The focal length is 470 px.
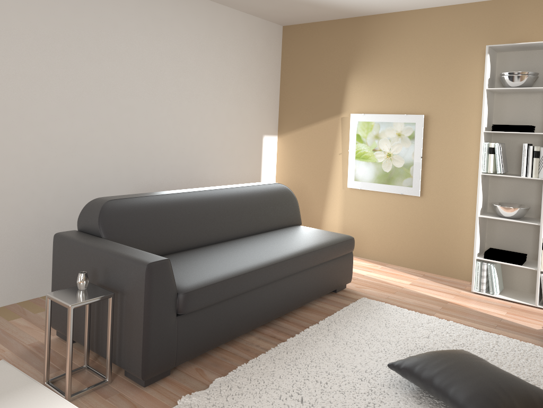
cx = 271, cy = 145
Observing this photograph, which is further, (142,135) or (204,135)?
(204,135)

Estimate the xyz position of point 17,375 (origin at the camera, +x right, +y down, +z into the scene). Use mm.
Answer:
(-633, 570, 1162)

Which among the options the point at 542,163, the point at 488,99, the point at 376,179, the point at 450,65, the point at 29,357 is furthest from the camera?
the point at 376,179

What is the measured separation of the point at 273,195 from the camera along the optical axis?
4207 millimetres

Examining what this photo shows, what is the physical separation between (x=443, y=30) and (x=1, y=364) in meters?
4.44

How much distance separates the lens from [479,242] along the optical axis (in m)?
4.14

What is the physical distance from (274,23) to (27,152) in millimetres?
3240

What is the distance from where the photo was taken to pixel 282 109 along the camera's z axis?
574 centimetres

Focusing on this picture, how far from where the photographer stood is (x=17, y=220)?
11.0 ft

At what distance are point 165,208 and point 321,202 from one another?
8.34ft

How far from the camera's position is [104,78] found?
3.85 meters

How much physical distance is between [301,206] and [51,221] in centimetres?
286

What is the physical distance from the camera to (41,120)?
3458mm

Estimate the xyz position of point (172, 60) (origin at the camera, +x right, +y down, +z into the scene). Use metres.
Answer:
(-0.94, -0.80, 4.40)

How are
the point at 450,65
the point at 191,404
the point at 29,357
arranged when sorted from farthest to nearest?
the point at 450,65 → the point at 29,357 → the point at 191,404

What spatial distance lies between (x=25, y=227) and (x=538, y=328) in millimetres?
3792

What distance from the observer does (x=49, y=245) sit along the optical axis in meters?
3.56

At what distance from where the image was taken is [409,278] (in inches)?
175

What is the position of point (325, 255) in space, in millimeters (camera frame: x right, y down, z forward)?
(415, 844, 3602)

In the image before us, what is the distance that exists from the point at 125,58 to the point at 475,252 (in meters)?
3.46

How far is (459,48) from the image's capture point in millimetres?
4464

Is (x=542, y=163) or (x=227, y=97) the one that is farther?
(x=227, y=97)

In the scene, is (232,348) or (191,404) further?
(232,348)
